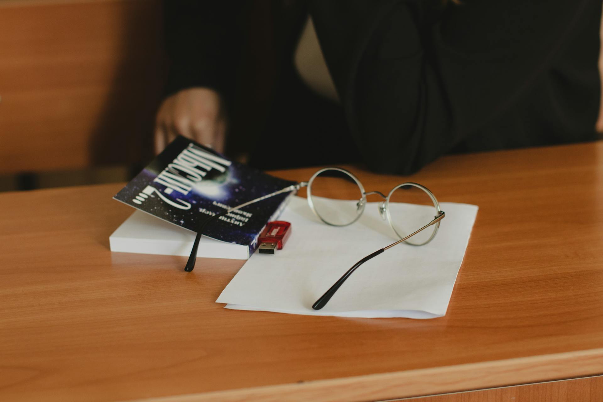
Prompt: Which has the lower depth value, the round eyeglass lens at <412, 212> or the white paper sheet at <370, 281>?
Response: the white paper sheet

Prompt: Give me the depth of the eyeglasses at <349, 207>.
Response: 72.1 centimeters

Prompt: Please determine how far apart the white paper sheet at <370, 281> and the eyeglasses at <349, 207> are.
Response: 13.6 centimeters

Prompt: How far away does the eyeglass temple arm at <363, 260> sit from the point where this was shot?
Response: 60.2 centimeters

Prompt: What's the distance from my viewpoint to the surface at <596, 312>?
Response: 55.4 centimeters

